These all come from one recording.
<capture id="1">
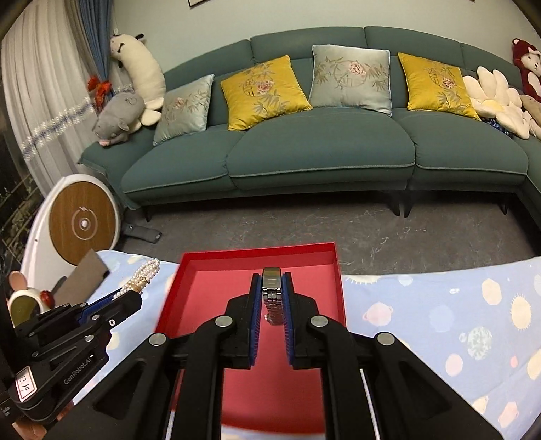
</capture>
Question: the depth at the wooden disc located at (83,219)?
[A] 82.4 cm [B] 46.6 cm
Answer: [A]

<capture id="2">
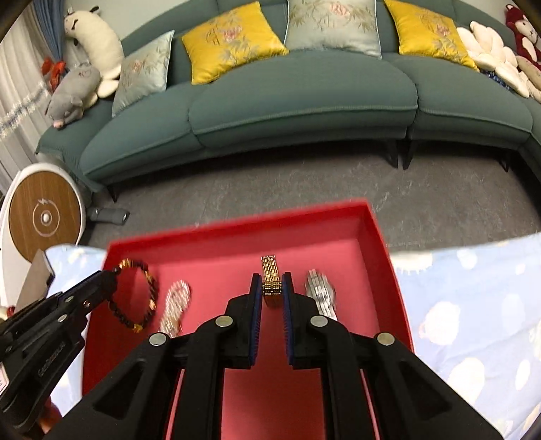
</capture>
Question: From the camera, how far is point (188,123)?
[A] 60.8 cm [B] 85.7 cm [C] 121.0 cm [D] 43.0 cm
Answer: [A]

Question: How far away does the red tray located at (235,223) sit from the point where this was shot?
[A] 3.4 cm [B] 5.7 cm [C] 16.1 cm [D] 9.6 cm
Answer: [C]

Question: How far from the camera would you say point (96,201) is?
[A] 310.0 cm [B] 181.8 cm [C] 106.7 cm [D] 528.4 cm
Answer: [C]

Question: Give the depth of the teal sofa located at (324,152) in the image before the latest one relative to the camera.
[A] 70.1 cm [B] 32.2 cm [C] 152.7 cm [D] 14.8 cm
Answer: [A]

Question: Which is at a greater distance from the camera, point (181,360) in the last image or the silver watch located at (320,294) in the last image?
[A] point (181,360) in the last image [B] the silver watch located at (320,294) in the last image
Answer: [B]

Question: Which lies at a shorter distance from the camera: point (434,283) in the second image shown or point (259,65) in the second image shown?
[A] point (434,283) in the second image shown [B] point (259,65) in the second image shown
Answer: [A]

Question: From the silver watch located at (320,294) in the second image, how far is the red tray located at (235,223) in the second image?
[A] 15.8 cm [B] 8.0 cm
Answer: [B]

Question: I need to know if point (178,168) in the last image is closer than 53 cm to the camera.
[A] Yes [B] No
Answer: [B]

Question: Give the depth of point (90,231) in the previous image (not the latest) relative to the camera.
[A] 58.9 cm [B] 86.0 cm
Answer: [B]

